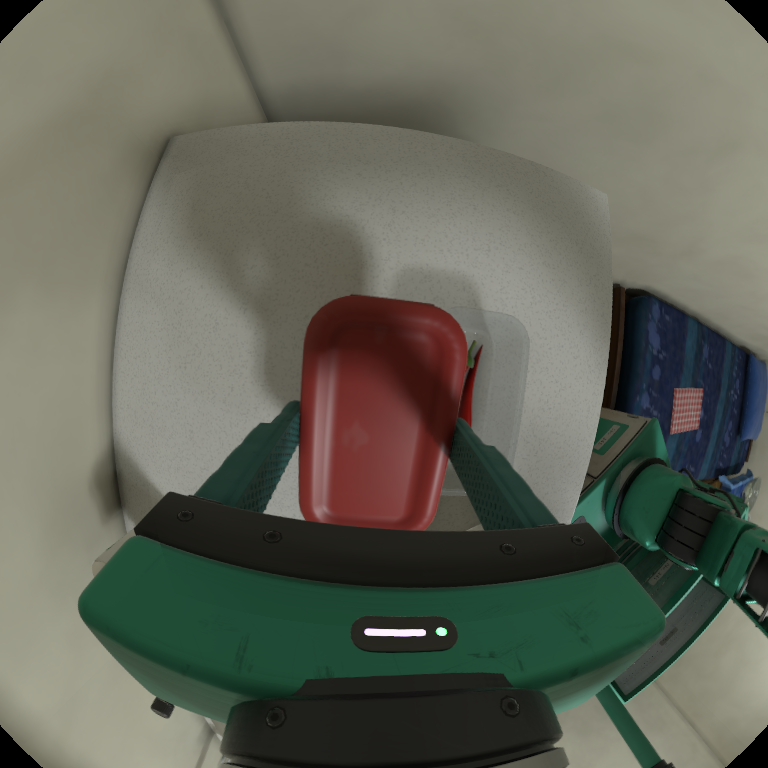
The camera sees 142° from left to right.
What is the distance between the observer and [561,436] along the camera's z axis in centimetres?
32.0

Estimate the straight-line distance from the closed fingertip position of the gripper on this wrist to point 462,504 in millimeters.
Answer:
182

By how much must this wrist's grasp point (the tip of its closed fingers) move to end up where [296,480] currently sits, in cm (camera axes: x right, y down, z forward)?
(-8.8, 7.4, 10.4)

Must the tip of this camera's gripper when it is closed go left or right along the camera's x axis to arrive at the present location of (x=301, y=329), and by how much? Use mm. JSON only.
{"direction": "left", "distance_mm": 77}

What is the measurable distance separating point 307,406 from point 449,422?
0.287 ft

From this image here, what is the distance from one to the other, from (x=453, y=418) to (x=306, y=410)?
0.295 ft

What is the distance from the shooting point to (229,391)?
30.0cm

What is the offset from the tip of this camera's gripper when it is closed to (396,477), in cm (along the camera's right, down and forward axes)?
(1.3, 3.4, -0.6)

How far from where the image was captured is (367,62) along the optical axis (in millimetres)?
342

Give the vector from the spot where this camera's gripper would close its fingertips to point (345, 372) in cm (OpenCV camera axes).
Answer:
(-1.8, -3.5, -2.4)

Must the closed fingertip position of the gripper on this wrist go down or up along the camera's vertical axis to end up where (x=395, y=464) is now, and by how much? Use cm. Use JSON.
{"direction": "down", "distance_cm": 2.4}

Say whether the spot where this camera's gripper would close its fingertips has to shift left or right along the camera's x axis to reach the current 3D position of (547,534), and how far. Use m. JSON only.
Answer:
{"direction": "right", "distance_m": 0.052}

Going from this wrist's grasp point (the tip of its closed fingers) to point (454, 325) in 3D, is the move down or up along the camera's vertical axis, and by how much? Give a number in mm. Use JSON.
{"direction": "up", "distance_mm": 63}

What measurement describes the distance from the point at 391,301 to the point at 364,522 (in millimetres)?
152

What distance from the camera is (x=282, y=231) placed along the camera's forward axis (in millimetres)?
287

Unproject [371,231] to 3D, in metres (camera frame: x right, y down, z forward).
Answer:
(-0.013, -0.157, 0.292)

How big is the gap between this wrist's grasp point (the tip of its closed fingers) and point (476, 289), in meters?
0.188

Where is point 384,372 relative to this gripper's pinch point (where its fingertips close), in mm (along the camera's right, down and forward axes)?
(5, -35, -23)

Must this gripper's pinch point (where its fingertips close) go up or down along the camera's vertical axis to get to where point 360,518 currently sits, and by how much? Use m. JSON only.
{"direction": "down", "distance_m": 0.068}

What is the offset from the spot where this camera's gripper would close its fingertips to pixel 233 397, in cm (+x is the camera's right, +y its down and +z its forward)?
(-15.4, -1.4, 9.4)
